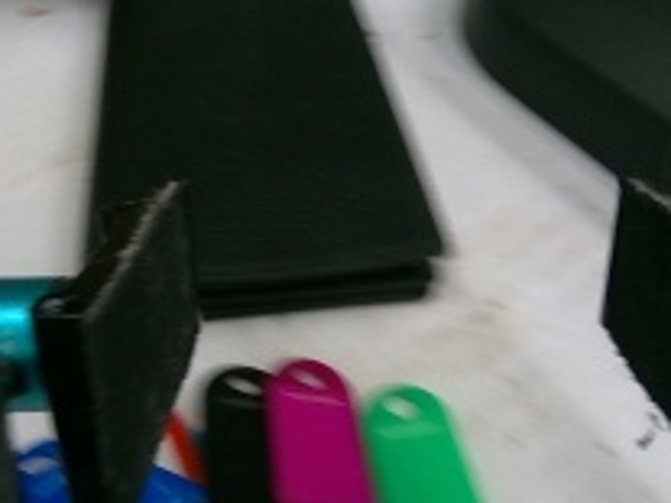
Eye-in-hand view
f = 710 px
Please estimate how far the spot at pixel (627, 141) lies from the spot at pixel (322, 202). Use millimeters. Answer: 104 mm
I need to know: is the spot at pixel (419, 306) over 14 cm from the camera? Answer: yes
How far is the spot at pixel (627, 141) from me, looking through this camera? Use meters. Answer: 0.224 m
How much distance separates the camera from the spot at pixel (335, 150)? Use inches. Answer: 8.2 in
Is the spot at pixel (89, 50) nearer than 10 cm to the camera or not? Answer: no
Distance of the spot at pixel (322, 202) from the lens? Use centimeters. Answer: 19.3 cm
